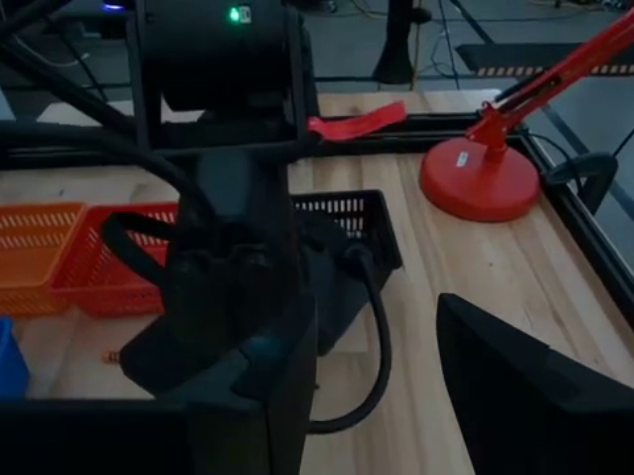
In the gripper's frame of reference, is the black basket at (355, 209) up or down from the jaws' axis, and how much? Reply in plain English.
For the arm to point straight at the black basket at (355, 209), its up/down shift in the gripper's frame is 0.080m down.

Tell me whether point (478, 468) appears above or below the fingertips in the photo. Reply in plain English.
Point (478, 468) appears below the fingertips in the photo.

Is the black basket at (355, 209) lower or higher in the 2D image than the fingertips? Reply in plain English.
In the 2D image, the black basket at (355, 209) appears higher than the fingertips.

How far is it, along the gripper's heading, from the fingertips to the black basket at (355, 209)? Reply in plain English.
The axial distance from the jaws to the black basket at (355, 209) is 0.360m.

